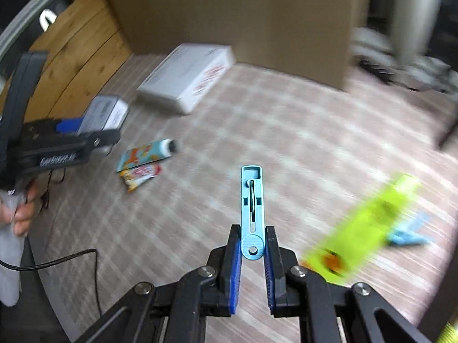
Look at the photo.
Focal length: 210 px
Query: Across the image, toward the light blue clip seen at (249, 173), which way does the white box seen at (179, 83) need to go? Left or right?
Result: right
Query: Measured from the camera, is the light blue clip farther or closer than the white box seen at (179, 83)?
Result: closer
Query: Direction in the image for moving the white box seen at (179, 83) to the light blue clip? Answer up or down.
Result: down
